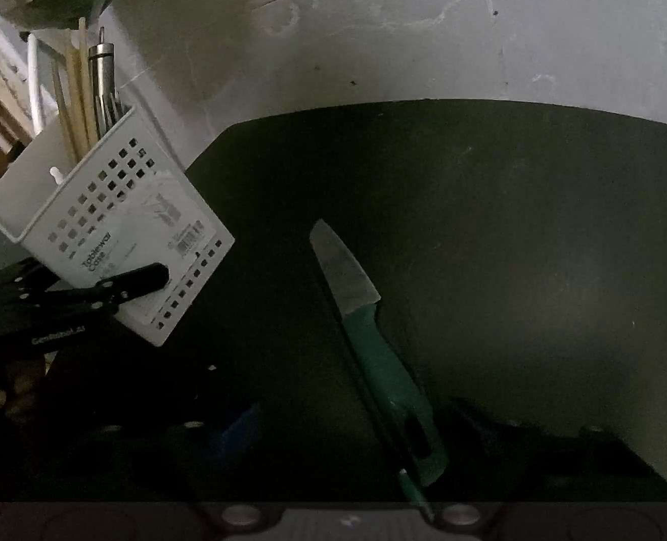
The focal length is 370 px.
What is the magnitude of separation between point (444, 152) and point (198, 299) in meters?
0.22

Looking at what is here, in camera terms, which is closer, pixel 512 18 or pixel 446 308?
pixel 446 308

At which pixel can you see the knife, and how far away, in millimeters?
(372, 339), 200 millimeters

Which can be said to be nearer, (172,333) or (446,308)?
(446,308)

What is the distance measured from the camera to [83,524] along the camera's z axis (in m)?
0.04

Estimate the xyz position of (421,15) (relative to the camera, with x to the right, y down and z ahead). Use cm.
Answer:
(7.3, -22.6, 26.9)

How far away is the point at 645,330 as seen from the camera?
0.451 feet

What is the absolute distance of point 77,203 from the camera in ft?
0.59

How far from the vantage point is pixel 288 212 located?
0.989 feet

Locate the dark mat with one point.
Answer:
(524,207)

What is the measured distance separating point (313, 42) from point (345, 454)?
1.218 ft

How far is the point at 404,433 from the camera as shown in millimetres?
161

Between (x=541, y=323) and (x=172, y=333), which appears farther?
(x=172, y=333)

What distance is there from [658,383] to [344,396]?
0.529 ft

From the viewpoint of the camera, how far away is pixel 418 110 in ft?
1.08

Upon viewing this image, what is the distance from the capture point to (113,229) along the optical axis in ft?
0.67

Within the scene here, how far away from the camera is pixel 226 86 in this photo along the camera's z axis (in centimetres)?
44.2

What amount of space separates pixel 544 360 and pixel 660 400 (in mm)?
65

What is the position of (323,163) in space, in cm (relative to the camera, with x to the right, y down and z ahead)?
(-0.9, -9.5, 32.8)
